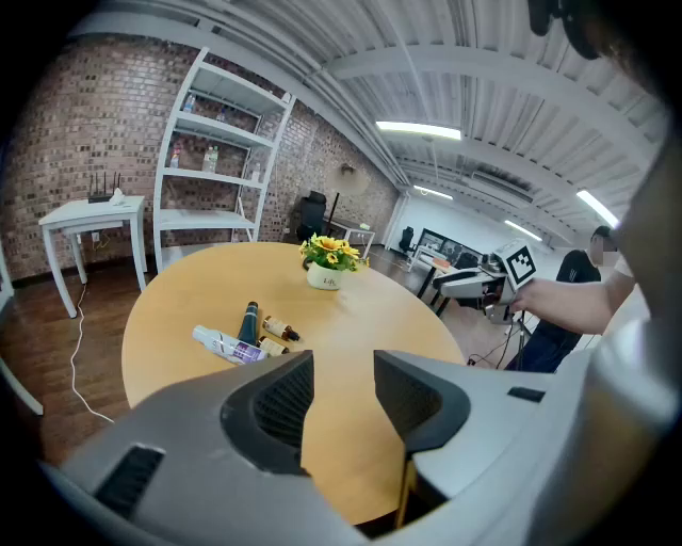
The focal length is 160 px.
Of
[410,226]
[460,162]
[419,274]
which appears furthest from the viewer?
[410,226]

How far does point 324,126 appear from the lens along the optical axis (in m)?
2.19

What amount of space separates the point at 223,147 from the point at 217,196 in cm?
59.0

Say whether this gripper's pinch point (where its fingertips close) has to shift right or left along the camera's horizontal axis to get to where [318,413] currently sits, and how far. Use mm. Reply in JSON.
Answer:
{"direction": "left", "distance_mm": 50}

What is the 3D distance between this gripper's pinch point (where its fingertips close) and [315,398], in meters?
0.21

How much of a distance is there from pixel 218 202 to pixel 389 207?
17.738ft

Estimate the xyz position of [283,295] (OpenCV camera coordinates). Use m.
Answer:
(-0.178, 0.081, 0.450)

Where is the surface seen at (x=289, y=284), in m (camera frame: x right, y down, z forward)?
(-0.184, 0.053, 0.515)

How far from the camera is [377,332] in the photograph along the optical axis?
17.21 inches

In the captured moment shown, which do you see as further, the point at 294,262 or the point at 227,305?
the point at 294,262

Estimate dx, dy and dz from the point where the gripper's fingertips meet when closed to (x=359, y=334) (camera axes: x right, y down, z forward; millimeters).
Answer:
(31, 122, 297)

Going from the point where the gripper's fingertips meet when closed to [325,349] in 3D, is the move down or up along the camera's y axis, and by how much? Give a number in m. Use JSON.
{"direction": "down", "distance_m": 0.124}

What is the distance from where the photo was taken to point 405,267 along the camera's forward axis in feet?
15.61

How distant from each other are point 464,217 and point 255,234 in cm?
605.7

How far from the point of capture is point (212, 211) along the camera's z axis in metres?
1.53

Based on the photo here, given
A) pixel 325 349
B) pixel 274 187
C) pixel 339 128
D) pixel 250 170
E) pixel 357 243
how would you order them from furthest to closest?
pixel 357 243 → pixel 339 128 → pixel 274 187 → pixel 250 170 → pixel 325 349

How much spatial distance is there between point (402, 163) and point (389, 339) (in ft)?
16.48

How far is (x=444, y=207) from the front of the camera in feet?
16.22

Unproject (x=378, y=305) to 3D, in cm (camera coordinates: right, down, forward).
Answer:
(12.5, 13.8, 57.8)

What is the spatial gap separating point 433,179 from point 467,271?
5.24 meters

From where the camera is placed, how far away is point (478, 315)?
10.285ft

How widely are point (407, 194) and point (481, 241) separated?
308.2 centimetres

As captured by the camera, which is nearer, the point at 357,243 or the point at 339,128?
the point at 339,128

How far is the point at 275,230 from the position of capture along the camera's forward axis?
8.193ft

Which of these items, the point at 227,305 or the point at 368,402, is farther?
the point at 227,305

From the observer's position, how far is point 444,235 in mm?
5139

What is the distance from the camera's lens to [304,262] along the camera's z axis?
688 millimetres
